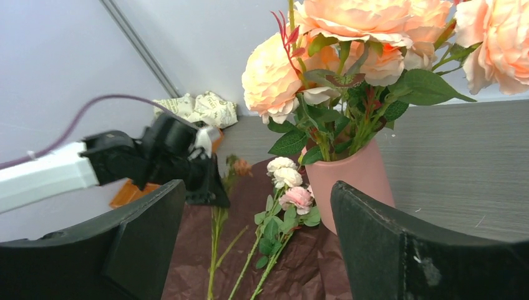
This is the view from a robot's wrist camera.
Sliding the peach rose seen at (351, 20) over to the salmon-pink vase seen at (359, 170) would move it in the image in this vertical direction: down.
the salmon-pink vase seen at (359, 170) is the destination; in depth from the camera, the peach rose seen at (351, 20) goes farther
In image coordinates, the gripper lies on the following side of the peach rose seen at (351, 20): left.
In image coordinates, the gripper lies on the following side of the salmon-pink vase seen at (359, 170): left.
